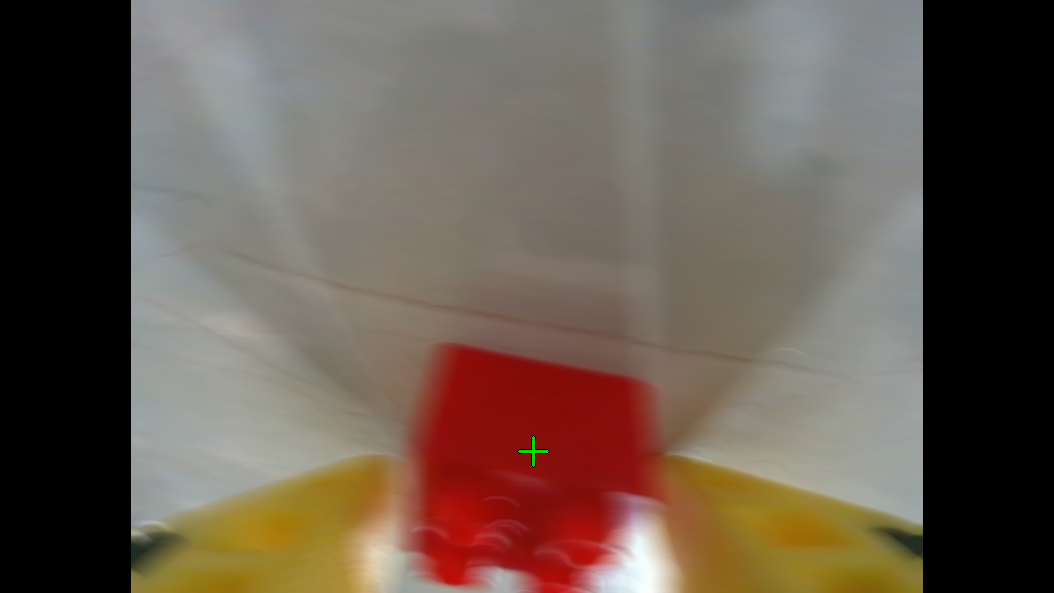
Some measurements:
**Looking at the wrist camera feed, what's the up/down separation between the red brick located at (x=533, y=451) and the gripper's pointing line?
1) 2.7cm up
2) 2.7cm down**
1) 2.7cm up

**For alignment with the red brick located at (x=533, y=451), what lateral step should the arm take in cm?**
0.1cm right

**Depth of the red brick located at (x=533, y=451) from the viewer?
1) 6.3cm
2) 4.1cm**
1) 6.3cm

